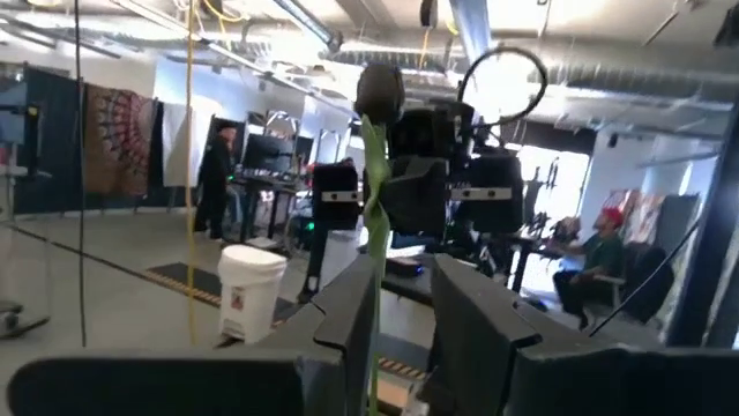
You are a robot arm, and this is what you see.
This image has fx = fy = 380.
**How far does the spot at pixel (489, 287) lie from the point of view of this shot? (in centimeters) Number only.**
8

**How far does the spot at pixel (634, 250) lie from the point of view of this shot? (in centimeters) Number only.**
339

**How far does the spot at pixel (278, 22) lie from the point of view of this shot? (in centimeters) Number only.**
448

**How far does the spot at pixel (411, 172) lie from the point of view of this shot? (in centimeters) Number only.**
30

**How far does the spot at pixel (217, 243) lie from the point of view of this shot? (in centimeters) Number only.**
467

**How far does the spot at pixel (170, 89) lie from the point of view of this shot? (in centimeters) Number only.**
524

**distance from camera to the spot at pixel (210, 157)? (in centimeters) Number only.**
440

